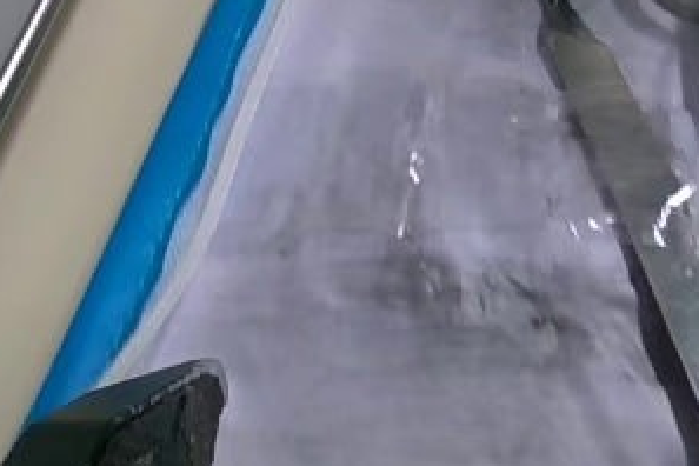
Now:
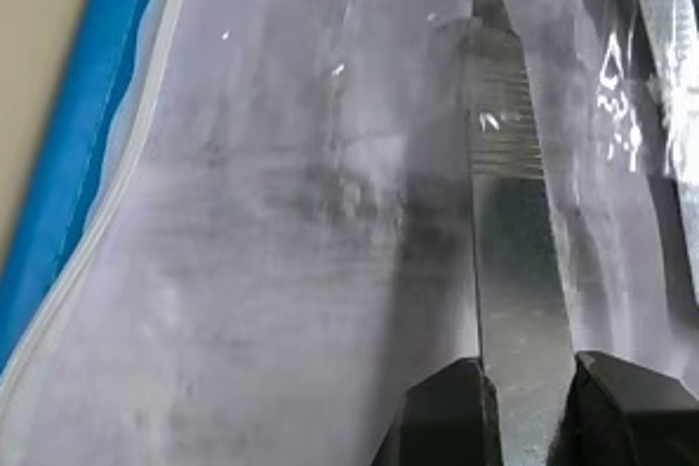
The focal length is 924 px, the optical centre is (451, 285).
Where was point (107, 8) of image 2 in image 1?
[184, 120]
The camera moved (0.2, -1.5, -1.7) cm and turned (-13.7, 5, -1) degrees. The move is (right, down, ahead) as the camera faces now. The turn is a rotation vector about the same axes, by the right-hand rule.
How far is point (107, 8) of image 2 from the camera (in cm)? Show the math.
Match in image 1: (184, 120)
Lens distortion: small
With the camera's turn undone = (184, 120) rotated by (13.7, -5, 1) degrees = (74, -139)
Disparity in y = -139 - 8 = -147 px
Pixels from centre = -139 - 285 = -424 px
Depth = (focal length * move down - pixels from centre * move ahead) / disparity = (924 * (-1.5) - (-424) * (-1.7)) / (-147) = (-1386 - 720.8) / (-147) = -2106.8 / (-147) = 14.3 cm
